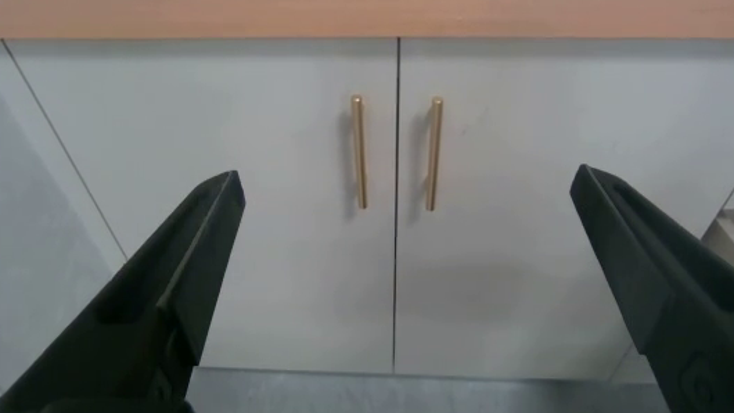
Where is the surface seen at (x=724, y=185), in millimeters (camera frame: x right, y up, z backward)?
(420, 25, -511)

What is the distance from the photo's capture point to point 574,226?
56.5 centimetres

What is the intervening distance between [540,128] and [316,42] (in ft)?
0.806

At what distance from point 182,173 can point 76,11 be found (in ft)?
0.636

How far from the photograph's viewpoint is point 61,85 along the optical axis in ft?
1.547

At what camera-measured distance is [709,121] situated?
0.454 m

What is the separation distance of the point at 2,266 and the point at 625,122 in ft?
2.290

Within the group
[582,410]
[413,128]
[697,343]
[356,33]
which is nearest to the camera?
[697,343]

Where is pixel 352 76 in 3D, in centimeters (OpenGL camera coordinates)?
(-1.4, 12.7, -44.0)

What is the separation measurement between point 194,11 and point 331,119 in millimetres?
165

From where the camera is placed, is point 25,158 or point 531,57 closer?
point 531,57

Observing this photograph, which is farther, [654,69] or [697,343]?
[654,69]

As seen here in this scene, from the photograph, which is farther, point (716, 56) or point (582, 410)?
point (582, 410)

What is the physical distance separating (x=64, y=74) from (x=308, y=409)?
78.1 centimetres

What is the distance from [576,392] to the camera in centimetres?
95.7

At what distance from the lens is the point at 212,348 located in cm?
84.1

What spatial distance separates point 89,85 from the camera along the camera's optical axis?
1.538 ft

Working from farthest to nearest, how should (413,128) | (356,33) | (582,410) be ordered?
(582,410)
(413,128)
(356,33)

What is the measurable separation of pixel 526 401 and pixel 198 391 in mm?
714

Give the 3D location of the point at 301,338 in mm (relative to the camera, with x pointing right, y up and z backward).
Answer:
(-116, -233, -800)

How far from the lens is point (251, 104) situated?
1.544 ft

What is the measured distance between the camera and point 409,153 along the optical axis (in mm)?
501

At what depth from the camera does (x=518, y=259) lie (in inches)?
24.33
